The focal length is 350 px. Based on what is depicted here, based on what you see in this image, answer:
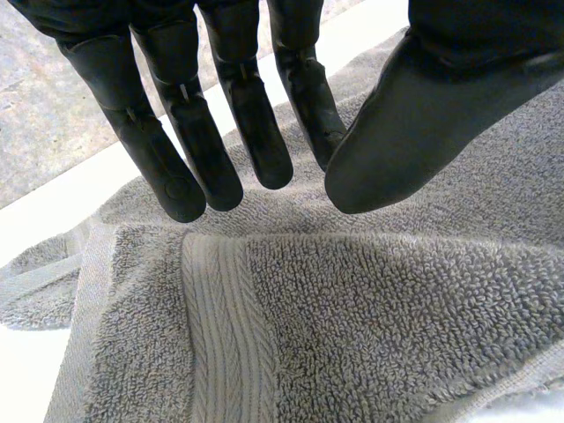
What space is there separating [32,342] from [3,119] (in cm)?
46.0

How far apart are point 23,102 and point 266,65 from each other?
0.412 metres

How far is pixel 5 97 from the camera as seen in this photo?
0.516 metres

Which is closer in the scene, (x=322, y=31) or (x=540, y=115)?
(x=540, y=115)

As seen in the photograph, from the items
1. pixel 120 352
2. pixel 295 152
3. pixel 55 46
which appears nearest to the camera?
pixel 120 352

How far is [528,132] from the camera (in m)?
0.200

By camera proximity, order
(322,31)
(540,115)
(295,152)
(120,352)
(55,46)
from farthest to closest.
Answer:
1. (322,31)
2. (55,46)
3. (295,152)
4. (540,115)
5. (120,352)

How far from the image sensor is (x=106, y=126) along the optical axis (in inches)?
23.83

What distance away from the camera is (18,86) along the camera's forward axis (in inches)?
20.55

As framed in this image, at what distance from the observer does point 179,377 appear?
0.147 meters

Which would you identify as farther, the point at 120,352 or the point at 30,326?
the point at 30,326

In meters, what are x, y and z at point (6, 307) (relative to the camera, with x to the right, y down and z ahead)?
(-0.186, 0.062, 0.231)

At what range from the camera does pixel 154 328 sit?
0.166 meters

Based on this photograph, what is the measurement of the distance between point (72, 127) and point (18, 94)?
8.1cm

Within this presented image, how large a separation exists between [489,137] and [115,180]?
44.9cm

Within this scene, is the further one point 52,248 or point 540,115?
point 52,248

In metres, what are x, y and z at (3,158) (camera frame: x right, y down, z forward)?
(-0.435, -0.088, 0.533)

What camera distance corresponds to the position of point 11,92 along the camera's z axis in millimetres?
519

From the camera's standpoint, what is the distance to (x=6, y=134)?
0.528m

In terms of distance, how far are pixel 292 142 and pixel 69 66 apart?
479 mm

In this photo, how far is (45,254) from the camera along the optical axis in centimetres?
29.9

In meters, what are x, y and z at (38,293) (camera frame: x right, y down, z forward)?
(-0.167, 0.054, 0.234)

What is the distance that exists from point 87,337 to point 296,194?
0.460ft
